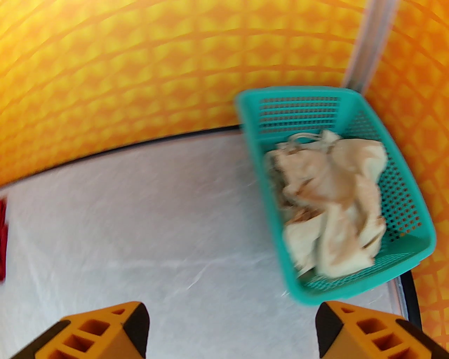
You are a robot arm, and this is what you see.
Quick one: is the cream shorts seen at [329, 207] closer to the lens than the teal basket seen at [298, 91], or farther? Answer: closer
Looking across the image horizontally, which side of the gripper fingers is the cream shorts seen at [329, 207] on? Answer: right
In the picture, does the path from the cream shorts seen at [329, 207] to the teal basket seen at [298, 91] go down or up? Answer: up
